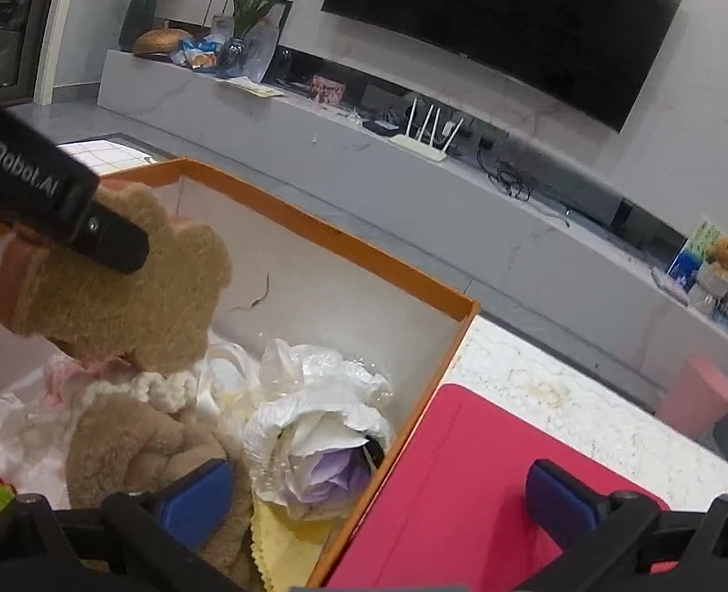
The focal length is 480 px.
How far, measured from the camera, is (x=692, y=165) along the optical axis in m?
1.375

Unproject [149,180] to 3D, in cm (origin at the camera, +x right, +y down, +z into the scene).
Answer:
(-12.8, -7.2, 26.7)

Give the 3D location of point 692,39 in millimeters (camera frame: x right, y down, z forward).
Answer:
(1098, -923, 1210)

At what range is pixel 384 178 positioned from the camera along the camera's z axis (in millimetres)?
1602

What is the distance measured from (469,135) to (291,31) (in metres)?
0.854

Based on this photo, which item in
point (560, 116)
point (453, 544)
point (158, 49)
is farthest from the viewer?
point (158, 49)

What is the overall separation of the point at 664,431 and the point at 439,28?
1500 mm

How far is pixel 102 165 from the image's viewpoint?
0.509 m

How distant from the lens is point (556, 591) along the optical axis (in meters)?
0.055

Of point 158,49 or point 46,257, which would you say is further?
point 158,49

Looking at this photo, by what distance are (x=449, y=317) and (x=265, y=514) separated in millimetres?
132

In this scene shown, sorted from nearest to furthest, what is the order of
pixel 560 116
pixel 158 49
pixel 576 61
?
pixel 576 61, pixel 560 116, pixel 158 49

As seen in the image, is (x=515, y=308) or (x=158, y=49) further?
(x=158, y=49)

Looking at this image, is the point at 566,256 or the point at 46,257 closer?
the point at 46,257

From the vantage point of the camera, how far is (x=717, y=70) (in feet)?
3.965

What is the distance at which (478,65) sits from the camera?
5.135ft

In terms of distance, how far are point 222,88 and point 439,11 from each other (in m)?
0.854

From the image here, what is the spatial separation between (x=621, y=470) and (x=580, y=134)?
146.6cm

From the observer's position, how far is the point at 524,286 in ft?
5.046

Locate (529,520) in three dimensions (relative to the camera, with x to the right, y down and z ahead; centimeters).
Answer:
(5.1, 6.9, 13.3)

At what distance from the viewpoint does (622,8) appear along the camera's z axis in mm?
1205

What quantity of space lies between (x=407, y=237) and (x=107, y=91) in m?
1.611

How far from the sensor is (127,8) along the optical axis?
1919mm
